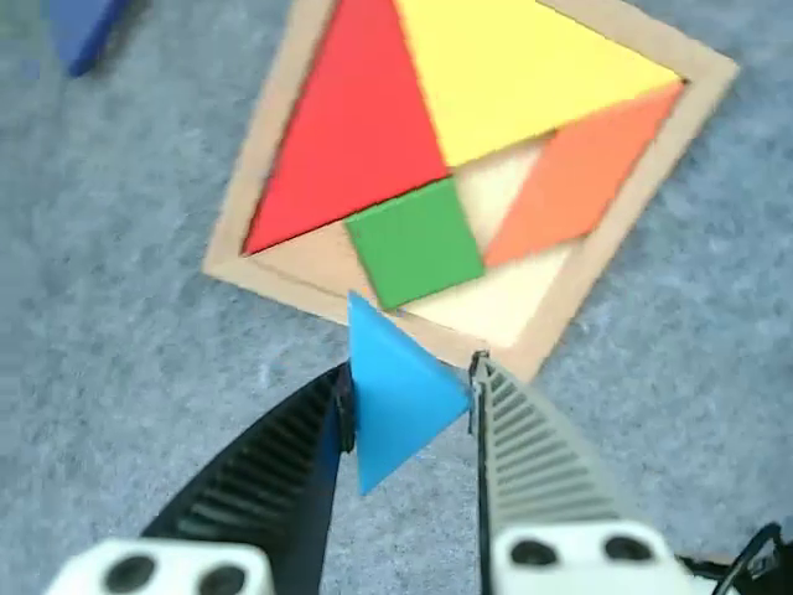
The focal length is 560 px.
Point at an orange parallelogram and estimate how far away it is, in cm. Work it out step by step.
Position in the image: (582, 174)
Opposite edges: (543, 148), (615, 194)
Span in the image = √((615 − 543)² + (194 − 148)²) = 85 px
Actual span ≈ 2.7 cm
Distance from the camera = focal length × actual span ÷ span in the image = 560 × 2.7 ÷ 85 = 17.8 cm
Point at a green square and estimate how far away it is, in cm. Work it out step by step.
Position in the image: (415, 242)
Opposite edges: (363, 264), (467, 225)
Span in the image = √((467 − 363)² + (264 − 225)²) = 111 px
Actual span ≈ 3.6 cm
Distance from the camera = focal length × actual span ÷ span in the image = 560 × 3.6 ÷ 111 = 18.2 cm
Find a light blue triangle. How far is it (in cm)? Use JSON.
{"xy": [394, 394], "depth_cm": 12.4}
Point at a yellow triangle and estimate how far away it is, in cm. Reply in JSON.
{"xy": [521, 63], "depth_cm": 15.8}
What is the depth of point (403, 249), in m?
0.181
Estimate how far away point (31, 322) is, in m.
0.207
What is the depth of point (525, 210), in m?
0.175
